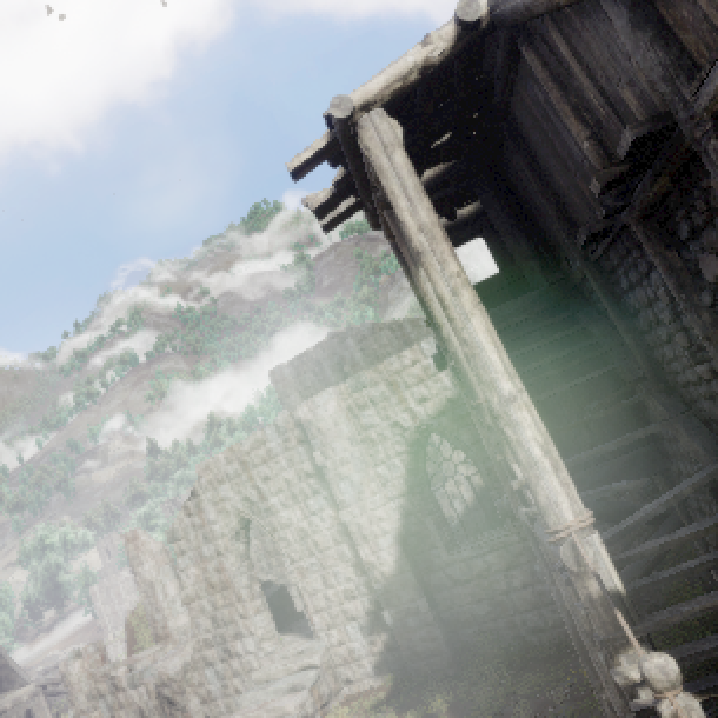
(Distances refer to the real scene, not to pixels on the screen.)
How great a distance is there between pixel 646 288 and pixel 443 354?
441cm

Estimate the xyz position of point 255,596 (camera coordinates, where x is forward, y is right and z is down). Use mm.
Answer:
(23734, -3329, 7044)

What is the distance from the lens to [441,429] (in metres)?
20.1

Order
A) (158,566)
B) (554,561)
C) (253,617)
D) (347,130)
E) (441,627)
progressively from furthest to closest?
(158,566), (253,617), (441,627), (554,561), (347,130)

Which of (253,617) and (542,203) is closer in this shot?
(542,203)

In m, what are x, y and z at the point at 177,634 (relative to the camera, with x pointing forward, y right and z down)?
(31.42, -7.57, 10.98)

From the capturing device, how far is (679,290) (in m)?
8.25

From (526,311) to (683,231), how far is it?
537cm

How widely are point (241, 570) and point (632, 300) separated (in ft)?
55.5

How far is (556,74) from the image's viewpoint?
8.63 metres

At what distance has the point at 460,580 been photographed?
66.6 feet

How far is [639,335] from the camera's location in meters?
10.6

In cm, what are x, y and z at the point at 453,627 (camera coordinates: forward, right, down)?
(2051, 208, 648)

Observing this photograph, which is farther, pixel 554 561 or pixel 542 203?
pixel 542 203

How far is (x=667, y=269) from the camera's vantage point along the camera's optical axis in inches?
326

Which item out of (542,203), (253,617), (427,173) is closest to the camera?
(542,203)

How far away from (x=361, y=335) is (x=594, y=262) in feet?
109

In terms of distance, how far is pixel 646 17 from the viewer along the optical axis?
6134 millimetres

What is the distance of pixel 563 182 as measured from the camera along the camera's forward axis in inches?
408

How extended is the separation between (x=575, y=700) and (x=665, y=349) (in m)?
9.41

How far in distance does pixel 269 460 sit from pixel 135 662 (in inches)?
487

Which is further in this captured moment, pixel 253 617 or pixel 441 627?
pixel 253 617

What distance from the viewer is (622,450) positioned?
12.8 metres
